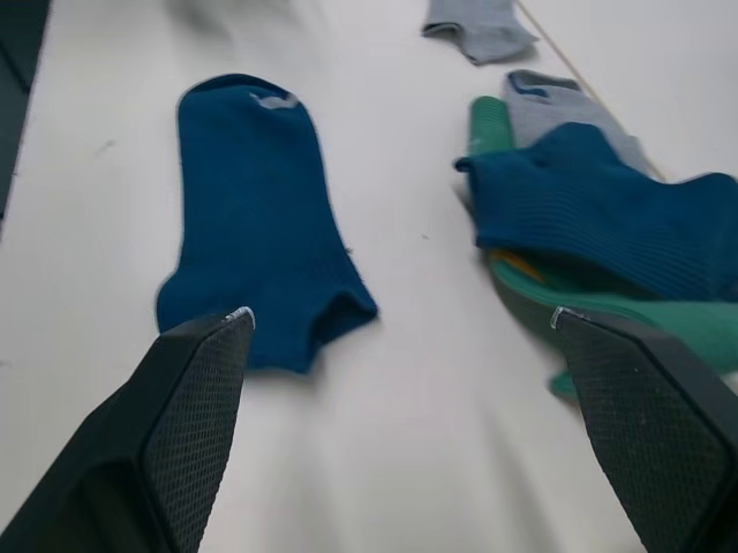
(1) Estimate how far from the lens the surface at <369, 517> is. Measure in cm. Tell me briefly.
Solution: About 16.7cm.
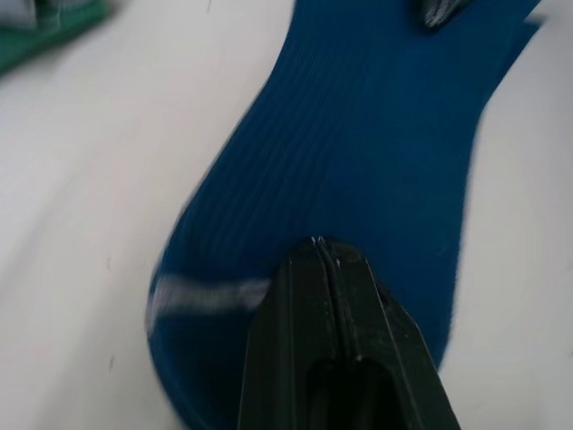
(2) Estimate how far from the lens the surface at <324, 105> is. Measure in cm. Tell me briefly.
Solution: About 11.5cm.
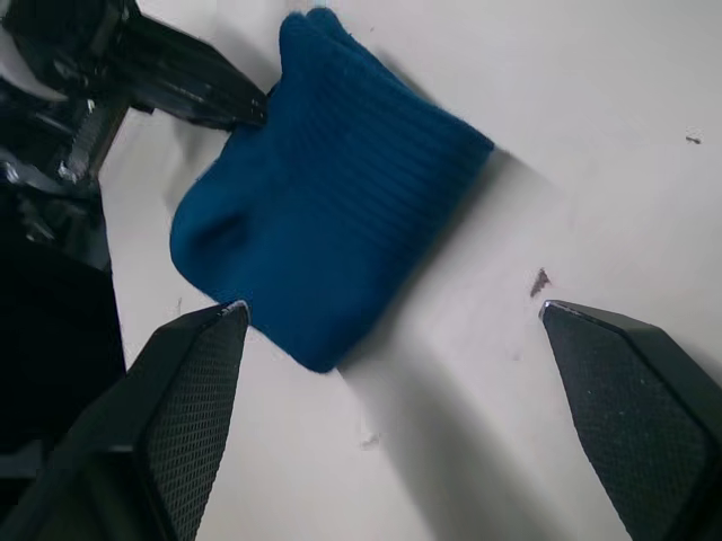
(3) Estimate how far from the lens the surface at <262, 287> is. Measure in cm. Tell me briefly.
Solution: About 14.7cm.
